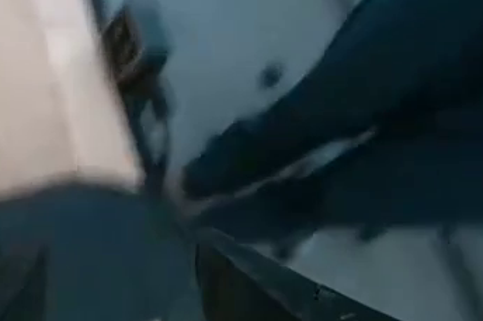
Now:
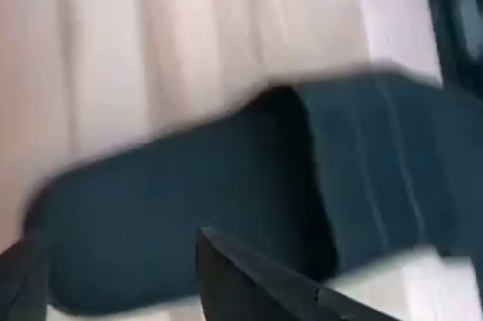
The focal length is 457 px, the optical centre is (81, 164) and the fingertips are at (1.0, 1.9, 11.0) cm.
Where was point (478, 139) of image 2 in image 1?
[161, 227]
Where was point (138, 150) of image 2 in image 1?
out of view
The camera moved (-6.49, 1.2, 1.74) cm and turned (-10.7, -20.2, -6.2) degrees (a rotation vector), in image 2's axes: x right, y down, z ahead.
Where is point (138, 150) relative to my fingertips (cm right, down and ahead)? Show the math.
Same point in image 1: out of view, so can't triangulate
Estimated depth ≈ 24.6 cm
Right of the camera = (x − centre x) × depth / focal length = (138 − 81) × 24.6 / 457 = 3.1 cm
Down from the camera = (y − centre y) × depth / focal length = (150 − 164) × 24.6 / 457 = -0.8 cm
From the fingertips = (right, down, depth) − fingertips = (3.1, -0.8, 24.6) − (1.0, 1.9, 11.0) = (2.1, -2.7, 13.6) cm
Between the fingers? no
